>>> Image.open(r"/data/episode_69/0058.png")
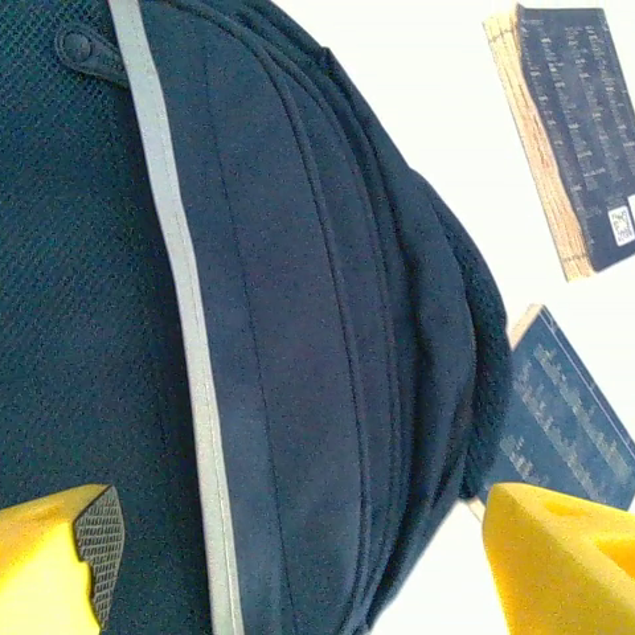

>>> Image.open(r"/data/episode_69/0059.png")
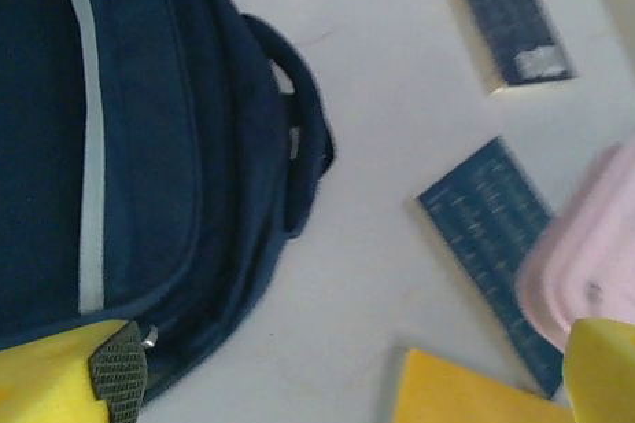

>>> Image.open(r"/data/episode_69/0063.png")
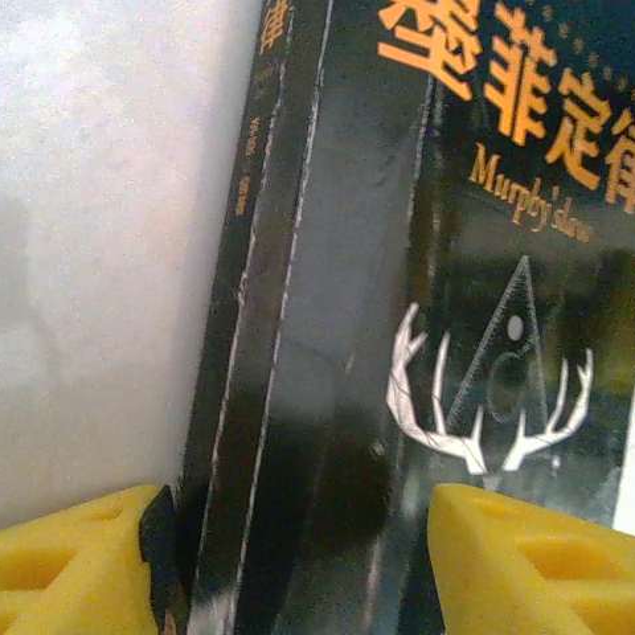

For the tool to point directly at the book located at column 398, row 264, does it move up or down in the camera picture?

up

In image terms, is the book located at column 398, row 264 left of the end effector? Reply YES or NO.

NO.

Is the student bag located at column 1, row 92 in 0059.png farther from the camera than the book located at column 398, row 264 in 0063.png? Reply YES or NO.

YES.

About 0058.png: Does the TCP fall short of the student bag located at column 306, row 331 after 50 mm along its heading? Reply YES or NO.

YES.

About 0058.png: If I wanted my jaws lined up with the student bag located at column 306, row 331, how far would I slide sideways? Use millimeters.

right: 2

